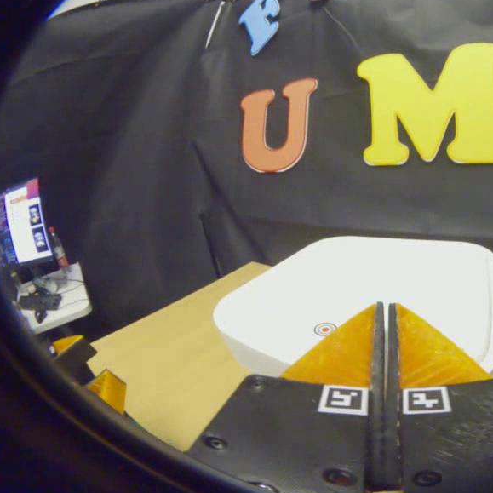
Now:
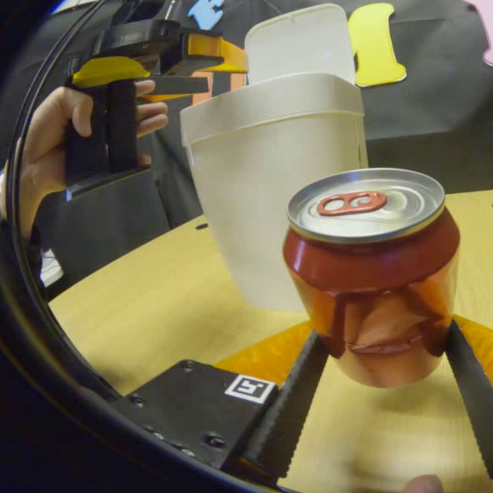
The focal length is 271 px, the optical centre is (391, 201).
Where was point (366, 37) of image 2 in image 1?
[469, 93]
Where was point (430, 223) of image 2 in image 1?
moved
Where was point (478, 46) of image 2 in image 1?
out of view
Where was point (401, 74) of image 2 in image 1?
out of view
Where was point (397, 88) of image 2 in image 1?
out of view
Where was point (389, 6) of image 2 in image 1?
out of view
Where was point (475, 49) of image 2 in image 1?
out of view
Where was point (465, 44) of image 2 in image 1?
out of view
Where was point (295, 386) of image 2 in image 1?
on the gripper
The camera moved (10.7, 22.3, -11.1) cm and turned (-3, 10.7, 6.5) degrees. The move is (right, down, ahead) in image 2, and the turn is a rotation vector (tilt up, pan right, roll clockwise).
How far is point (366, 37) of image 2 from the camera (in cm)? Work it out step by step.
Match in image 1: (469, 93)
Lens distortion: too large to triangulate
Depth ≈ 62.8 cm
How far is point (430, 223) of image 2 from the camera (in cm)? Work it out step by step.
Match in image 1: it moved, so can't triangulate
Depth ≈ 8.4 cm
